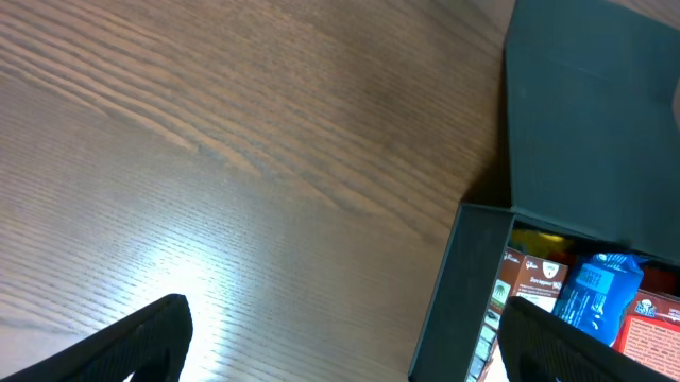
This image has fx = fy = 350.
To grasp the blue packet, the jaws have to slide right.
